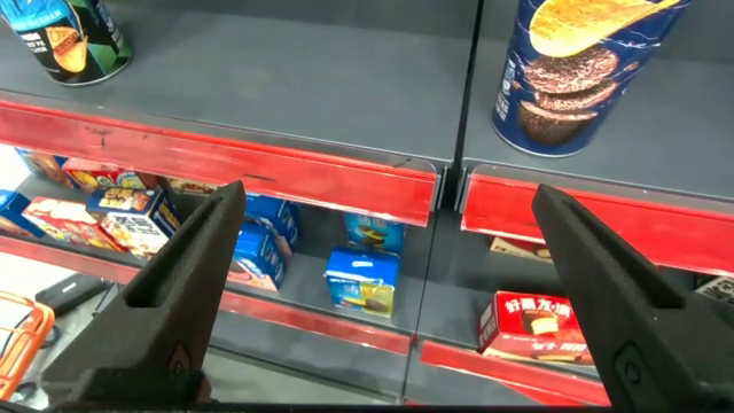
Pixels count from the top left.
(1) Give me the width of the blue box at (360, 274), please. Measure in millimetres.
Solution: About 97 mm
(2) Need the farther of the dark blue can at (585, 41) and the blue box at (360, 274) from the camera.
Solution: The blue box
(3) what's the real distance the dark blue can at (585, 41) to the red box at (529, 322)
Measure in millimetres.
Solution: About 386 mm
